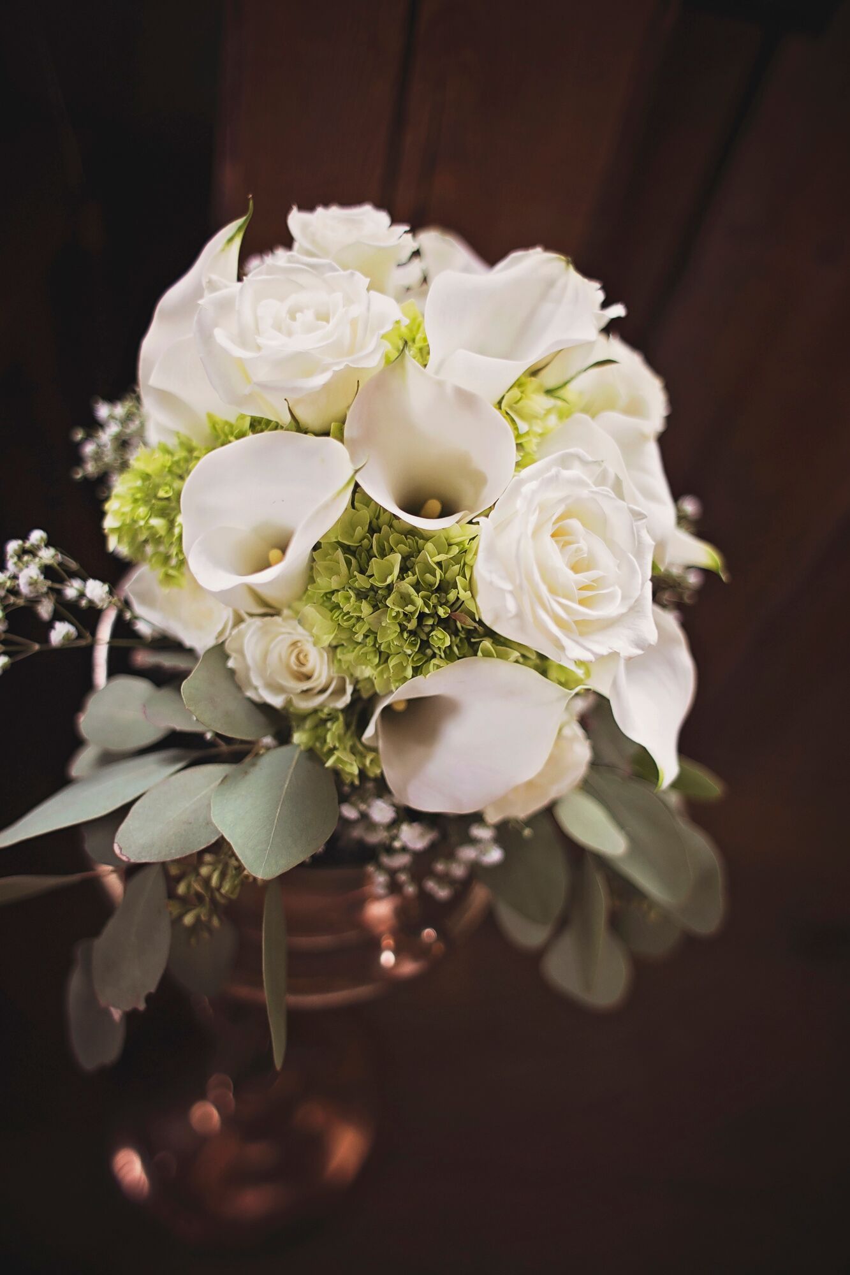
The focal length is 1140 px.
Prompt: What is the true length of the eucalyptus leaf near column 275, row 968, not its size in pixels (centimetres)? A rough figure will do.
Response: The real-world length of the eucalyptus leaf near column 275, row 968 comes to approximately 7 cm.

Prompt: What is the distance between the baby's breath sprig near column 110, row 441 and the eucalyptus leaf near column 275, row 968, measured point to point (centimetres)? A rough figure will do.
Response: Measured point to point, the baby's breath sprig near column 110, row 441 and the eucalyptus leaf near column 275, row 968 are 21 cm apart.

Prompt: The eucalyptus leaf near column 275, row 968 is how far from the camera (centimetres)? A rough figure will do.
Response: From where the picture was taken, the eucalyptus leaf near column 275, row 968 is about 40 cm away.

